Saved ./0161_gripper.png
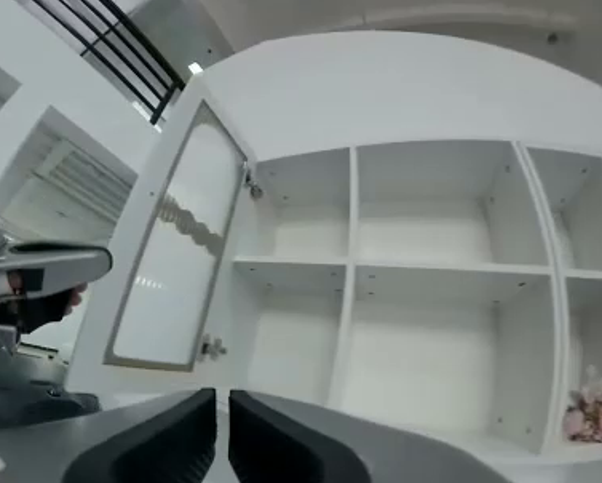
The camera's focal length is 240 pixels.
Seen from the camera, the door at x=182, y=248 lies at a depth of 40.5 centimetres.
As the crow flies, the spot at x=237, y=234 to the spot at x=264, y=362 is 37.6 centimetres.
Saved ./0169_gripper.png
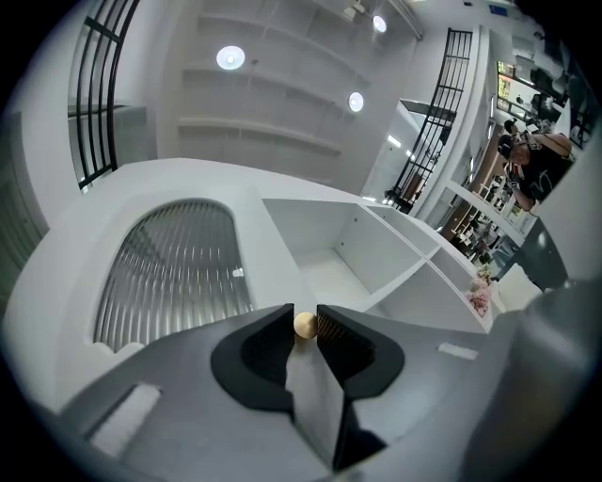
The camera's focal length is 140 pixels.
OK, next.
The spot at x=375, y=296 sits 19.5 centimetres from the camera.
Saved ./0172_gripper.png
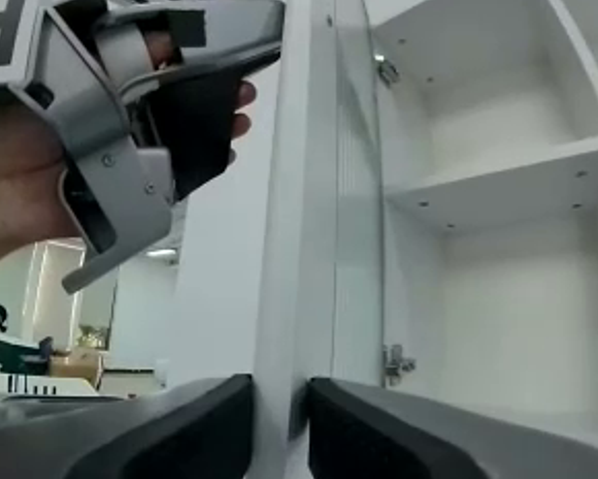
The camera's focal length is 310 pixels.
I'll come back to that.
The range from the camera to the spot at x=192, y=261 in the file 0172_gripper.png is 125.7 centimetres.
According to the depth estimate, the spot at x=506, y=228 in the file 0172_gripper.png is 46.9 centimetres from the camera.
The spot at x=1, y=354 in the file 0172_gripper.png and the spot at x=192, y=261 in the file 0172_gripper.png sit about 460.0 centimetres from each other.
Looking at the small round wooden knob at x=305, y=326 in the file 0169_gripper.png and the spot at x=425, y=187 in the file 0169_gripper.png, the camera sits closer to the small round wooden knob at x=305, y=326 in the file 0169_gripper.png.
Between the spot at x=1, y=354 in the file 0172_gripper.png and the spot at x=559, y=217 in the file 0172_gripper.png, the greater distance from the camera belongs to the spot at x=1, y=354 in the file 0172_gripper.png.
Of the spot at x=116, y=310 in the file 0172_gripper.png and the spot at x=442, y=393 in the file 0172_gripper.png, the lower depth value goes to the spot at x=442, y=393 in the file 0172_gripper.png.
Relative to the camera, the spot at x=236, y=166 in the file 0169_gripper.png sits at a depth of 132.6 centimetres.
